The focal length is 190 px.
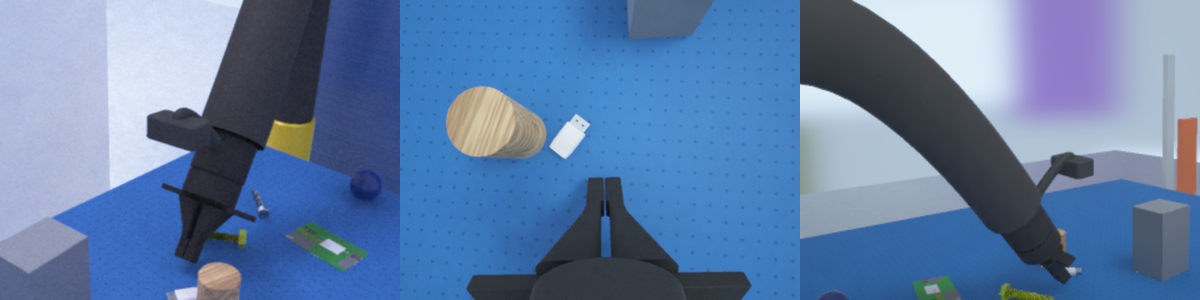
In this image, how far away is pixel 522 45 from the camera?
0.167m

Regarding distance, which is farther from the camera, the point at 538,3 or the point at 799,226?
the point at 538,3

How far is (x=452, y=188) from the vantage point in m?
0.162

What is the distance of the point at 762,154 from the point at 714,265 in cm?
9.3

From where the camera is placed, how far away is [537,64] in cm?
16.5

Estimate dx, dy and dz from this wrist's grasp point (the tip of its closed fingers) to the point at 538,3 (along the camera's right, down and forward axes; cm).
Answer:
(-5.7, -15.2, 2.8)

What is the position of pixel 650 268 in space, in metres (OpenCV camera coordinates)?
(0.017, 0.040, 0.066)

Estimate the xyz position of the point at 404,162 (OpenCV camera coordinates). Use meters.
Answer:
(-0.167, 0.011, 0.166)

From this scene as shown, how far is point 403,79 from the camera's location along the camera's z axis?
0.561ft

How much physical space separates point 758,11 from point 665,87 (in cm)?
9.8

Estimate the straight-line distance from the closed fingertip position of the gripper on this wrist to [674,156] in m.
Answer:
0.061

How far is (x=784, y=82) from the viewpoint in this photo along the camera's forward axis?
0.154m

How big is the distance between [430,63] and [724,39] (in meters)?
0.250

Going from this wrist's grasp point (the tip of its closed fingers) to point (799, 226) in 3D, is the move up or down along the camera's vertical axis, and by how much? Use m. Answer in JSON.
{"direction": "down", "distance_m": 0.031}

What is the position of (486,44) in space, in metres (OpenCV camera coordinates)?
(-0.098, -0.091, 0.169)

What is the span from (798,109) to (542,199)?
0.214 m

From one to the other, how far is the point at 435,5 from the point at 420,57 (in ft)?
0.162

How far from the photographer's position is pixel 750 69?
0.510 feet

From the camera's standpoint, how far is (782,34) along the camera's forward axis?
156mm

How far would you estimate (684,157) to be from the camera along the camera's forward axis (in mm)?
154

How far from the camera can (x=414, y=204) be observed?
16.3 centimetres

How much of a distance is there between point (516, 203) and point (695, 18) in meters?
0.195

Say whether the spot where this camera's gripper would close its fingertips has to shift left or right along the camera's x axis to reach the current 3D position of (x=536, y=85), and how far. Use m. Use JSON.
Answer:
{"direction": "left", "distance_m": 0.057}
